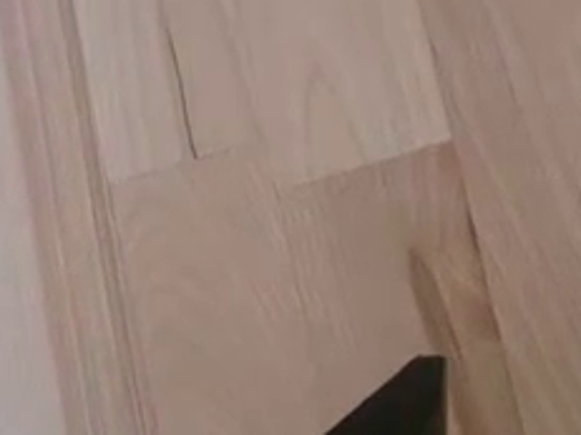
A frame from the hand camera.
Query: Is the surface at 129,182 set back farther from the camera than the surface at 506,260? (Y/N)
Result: Y.
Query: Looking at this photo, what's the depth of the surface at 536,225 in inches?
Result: Approximately 7.4 inches.
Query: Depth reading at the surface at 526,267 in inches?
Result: Approximately 7.4 inches.
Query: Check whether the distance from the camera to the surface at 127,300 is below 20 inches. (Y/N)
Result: Y.
